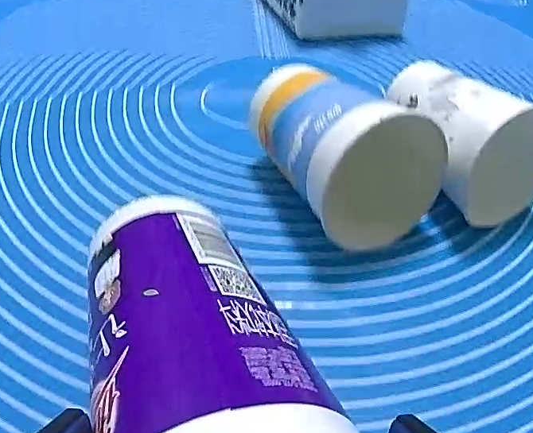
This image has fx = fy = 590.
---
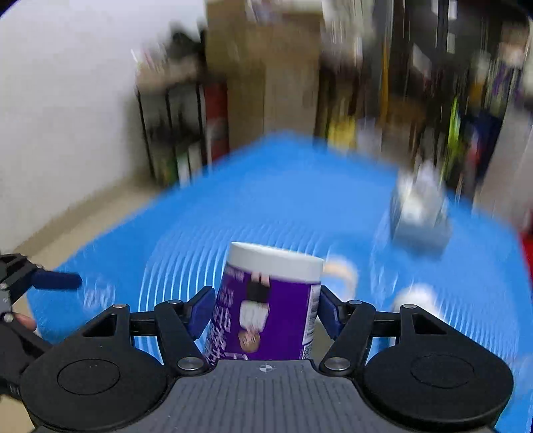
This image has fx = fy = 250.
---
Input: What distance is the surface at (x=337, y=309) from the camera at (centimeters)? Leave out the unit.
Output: 9.9
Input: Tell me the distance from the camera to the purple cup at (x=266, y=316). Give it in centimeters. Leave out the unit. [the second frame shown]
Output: 10.4
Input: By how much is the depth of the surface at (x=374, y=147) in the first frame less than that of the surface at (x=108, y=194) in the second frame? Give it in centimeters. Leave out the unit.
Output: 96.0
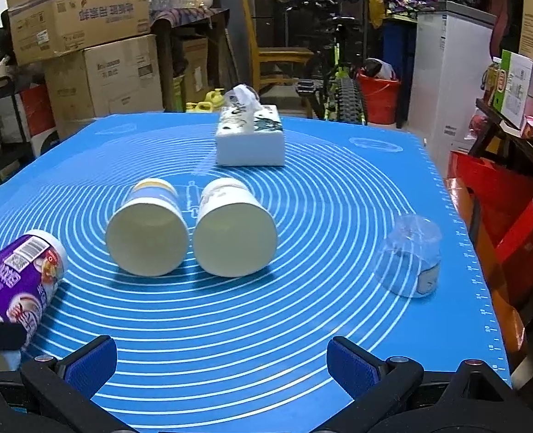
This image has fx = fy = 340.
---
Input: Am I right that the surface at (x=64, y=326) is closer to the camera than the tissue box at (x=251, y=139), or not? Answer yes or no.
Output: Yes.
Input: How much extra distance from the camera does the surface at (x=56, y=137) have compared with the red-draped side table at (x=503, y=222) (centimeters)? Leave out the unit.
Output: 26.0
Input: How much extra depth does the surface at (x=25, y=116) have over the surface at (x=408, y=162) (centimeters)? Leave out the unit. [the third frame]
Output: 49.8
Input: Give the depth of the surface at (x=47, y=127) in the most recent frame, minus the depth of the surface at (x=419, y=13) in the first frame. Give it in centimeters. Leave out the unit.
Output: 60.0
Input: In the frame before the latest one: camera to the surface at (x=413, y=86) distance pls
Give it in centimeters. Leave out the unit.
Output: 214.5
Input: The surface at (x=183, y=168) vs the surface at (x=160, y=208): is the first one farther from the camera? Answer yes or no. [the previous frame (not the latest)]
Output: Yes.
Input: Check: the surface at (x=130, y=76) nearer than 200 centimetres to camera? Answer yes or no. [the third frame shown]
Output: Yes.
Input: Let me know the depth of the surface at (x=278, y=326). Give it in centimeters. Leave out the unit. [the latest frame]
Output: 24.1
